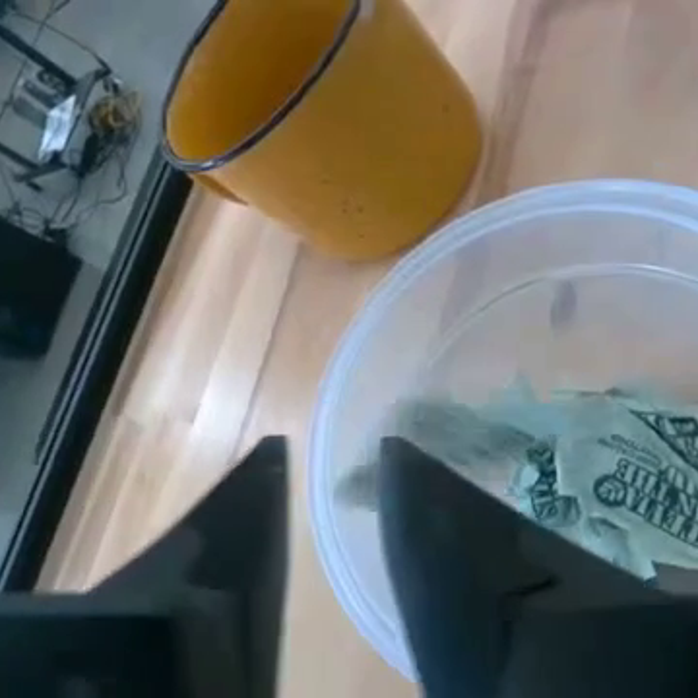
Q: With y pointing up, when moving the mouse from the stray sachet near <695, 526> to the translucent bin cup near <602, 284>, is the vertical offset negative or positive?
(A) positive (B) negative
A: (A) positive
Q: If the right side of the image is trimmed away right up to the gripper, is the stray sachet near <695, 526> removed?
(A) no (B) yes
A: (B) yes
Q: Suppose the image is a map with north at the bottom. Is the stray sachet near <695, 526> north of the translucent bin cup near <602, 284>?
(A) no (B) yes
A: (B) yes
